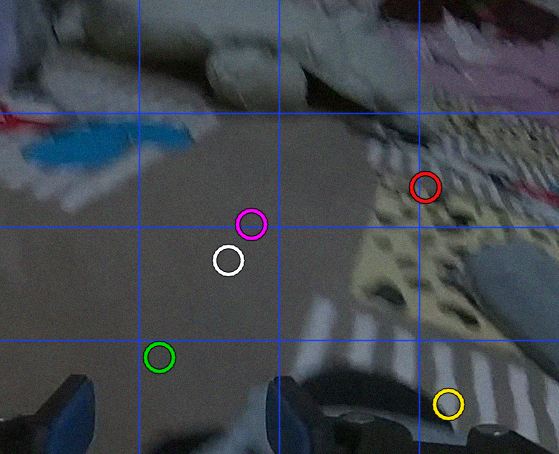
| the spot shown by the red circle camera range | 23.0in. |
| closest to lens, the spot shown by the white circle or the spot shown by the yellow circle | The spot shown by the yellow circle. |
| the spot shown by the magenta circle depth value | 16.2in. |
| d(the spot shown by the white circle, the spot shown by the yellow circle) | 6.0in. |
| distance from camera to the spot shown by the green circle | 10.2in. |
